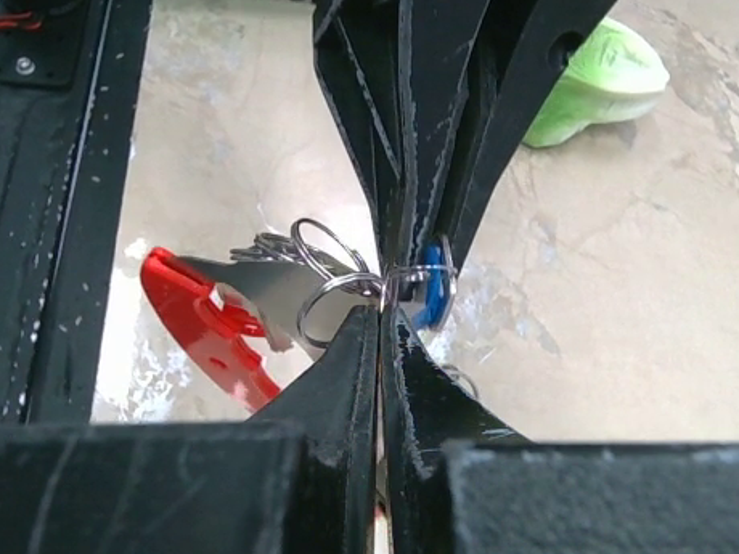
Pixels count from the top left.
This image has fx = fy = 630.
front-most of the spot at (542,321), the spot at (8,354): the spot at (8,354)
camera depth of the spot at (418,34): 5.1 in
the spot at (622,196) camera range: 22.6 in
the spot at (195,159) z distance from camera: 20.2 in
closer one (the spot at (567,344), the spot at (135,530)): the spot at (135,530)
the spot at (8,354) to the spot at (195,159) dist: 7.8 in
